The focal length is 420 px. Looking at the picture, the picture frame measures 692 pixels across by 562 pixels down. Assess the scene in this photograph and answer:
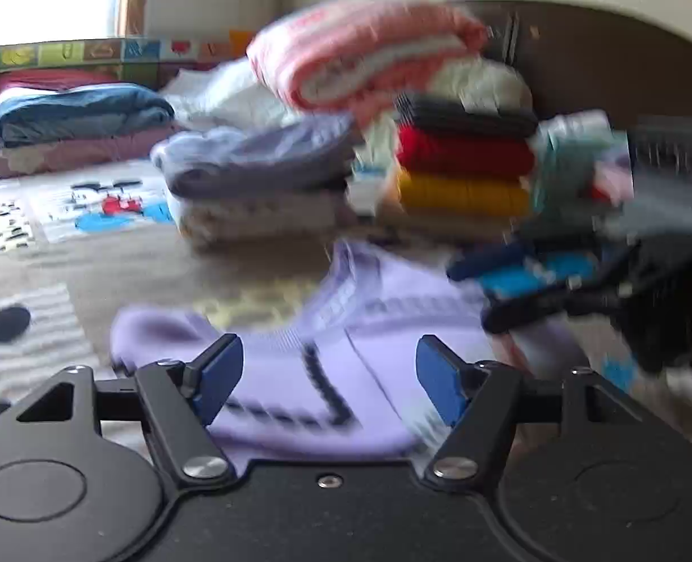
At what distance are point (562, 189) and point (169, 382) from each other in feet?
2.304

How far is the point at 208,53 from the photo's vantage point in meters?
1.537

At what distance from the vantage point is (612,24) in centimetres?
84.1

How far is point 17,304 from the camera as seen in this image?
308 millimetres

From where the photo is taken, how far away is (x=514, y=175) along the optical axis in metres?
0.535

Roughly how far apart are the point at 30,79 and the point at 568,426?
5.147ft

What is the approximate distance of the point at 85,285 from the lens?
35.9cm

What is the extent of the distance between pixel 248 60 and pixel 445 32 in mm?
699

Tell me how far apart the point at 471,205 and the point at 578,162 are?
24.6 cm

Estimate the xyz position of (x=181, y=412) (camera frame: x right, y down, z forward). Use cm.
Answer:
(-3.3, 2.7, 7.8)

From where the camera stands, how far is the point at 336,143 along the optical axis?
1.676 feet

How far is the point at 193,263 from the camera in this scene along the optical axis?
0.427m

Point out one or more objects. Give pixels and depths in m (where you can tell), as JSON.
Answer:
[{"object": "pink blanket", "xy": [363, 51], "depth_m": 0.900}, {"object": "sweater", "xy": [307, 368]}, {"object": "dark headboard", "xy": [613, 62], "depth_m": 0.867}]

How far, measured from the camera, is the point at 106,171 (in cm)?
85.7

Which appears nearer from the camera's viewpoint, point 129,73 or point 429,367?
point 429,367

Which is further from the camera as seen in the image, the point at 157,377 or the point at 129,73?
the point at 129,73

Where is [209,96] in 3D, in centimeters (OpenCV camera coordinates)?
(-45.5, -60.8, 125.7)
